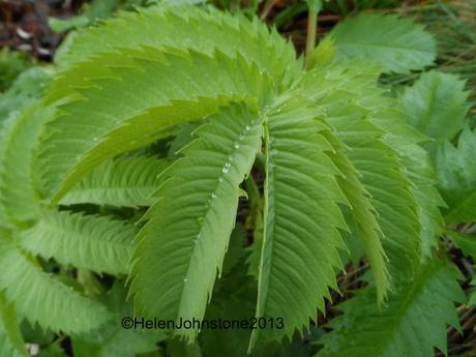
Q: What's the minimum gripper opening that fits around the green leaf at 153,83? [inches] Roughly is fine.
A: 3
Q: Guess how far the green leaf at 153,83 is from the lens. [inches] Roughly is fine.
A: 19
